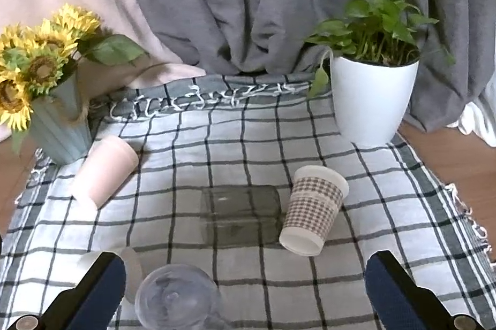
**Does the checked paper cup have a width above 4.1 cm?
(1) No (2) Yes**
(2) Yes

**Toward the white plant pot at (372, 97), how far does the checked paper cup at (313, 209) need to go in each camera direction: left/right, up/down, forward/back?
(1) right: 10.7 cm, up: 14.8 cm and forward: 7.9 cm (2) left: 10.7 cm, down: 14.8 cm and forward: 7.9 cm (3) left: 10.7 cm, up: 14.8 cm and forward: 7.9 cm (4) right: 10.7 cm, down: 14.8 cm and forward: 7.9 cm**
(1) right: 10.7 cm, up: 14.8 cm and forward: 7.9 cm

